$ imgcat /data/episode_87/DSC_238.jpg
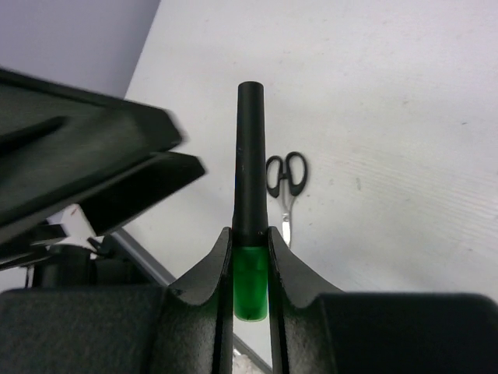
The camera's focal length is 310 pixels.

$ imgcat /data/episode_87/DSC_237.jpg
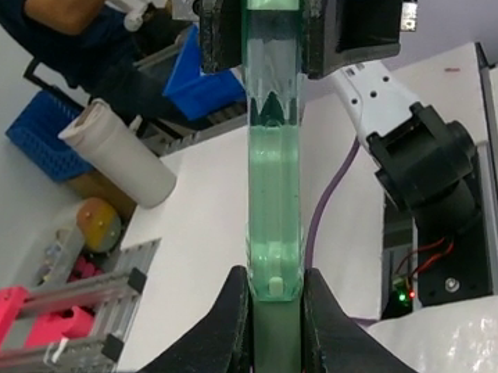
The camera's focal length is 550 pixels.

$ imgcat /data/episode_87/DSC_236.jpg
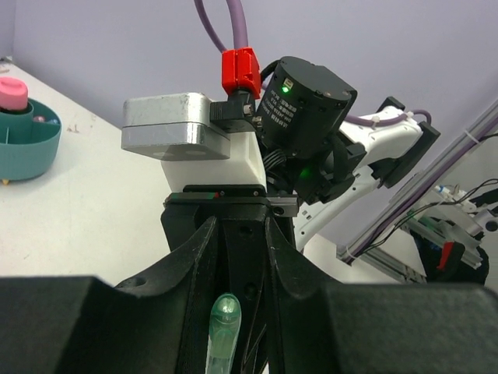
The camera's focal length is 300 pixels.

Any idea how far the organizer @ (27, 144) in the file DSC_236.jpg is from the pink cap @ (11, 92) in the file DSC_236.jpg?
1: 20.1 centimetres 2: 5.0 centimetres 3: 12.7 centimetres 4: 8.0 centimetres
4
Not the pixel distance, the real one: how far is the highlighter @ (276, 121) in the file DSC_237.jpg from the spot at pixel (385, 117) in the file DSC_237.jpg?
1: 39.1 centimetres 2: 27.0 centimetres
1
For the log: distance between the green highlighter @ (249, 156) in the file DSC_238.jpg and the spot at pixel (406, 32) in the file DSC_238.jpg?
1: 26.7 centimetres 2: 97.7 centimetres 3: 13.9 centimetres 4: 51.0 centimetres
1
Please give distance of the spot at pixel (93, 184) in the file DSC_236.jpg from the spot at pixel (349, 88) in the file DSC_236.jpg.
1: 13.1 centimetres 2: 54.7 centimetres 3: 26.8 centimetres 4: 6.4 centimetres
2
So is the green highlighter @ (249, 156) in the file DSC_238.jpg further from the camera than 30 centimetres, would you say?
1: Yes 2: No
2
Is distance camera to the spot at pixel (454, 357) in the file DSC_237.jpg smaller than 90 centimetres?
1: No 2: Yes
2
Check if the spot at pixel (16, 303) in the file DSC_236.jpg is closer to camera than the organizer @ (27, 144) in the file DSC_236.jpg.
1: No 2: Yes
2
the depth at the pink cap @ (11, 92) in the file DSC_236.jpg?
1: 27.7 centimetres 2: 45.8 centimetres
2
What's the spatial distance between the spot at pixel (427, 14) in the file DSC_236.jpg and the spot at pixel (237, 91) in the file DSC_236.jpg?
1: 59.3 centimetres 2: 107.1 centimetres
1
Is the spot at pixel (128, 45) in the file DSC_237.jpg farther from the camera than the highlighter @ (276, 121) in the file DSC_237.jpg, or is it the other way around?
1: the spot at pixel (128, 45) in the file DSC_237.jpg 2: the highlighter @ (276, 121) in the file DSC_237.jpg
1
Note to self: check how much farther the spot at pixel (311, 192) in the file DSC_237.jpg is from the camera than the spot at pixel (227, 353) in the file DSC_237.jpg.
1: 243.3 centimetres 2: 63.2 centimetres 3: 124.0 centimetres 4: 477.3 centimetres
2
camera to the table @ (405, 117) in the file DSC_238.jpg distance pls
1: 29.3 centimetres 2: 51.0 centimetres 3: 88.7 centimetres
1
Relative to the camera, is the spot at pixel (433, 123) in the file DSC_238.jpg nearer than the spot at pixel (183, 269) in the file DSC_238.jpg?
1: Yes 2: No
1
